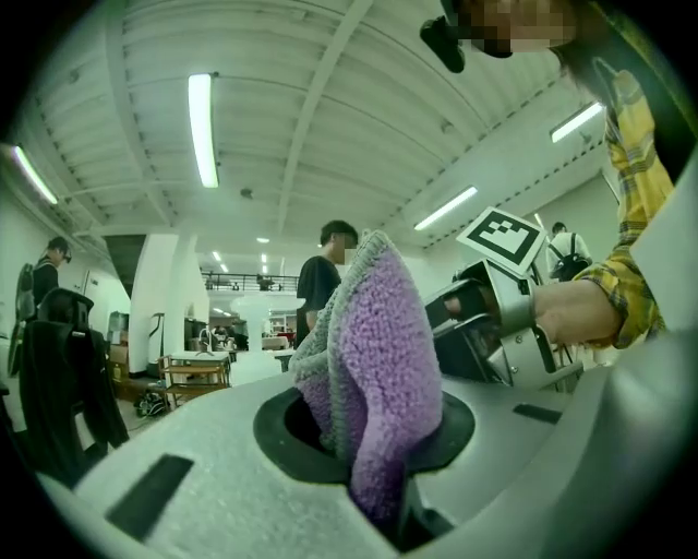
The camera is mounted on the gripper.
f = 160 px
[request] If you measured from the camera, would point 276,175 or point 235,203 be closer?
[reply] The closer one is point 276,175.
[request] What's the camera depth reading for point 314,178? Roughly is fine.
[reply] Maybe 2.0 m.
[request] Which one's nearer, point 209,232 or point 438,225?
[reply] Point 209,232 is closer.
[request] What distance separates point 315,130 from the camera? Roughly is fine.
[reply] It's 1.4 m away.
